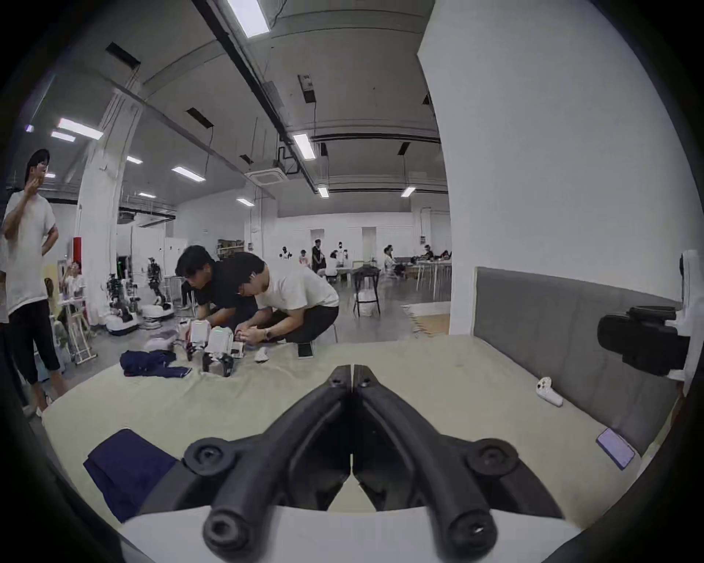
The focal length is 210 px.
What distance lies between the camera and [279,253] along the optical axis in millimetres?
7598

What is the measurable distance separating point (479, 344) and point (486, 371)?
26.5 centimetres

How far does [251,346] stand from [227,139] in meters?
7.582

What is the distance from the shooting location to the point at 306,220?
7642 mm

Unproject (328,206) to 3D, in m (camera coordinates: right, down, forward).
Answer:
(-0.923, -2.935, 7.665)

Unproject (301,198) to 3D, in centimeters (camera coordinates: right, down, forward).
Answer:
(-197.3, -327.4, 761.6)

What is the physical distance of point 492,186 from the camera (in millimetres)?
866

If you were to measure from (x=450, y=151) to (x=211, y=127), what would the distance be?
7.021 m

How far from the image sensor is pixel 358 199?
7.684m

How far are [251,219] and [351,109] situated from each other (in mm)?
5507

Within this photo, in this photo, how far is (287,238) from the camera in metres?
7.618

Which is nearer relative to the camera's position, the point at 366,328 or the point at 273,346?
the point at 273,346

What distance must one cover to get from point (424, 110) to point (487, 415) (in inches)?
273.59

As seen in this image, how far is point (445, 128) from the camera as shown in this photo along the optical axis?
123.8cm

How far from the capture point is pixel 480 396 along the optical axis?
21.23 inches

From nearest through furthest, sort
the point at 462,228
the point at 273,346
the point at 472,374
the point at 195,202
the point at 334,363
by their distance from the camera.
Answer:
the point at 472,374
the point at 334,363
the point at 273,346
the point at 462,228
the point at 195,202

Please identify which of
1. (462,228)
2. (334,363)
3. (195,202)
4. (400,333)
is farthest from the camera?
(195,202)

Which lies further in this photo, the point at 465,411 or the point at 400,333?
the point at 400,333

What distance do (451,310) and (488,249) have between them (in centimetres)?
67.7

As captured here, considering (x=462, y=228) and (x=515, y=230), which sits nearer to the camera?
(x=515, y=230)

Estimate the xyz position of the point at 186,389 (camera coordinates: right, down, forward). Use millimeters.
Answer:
(-629, 408, 557)

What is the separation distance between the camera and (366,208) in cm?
770.1

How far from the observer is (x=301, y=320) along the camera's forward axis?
1160 mm
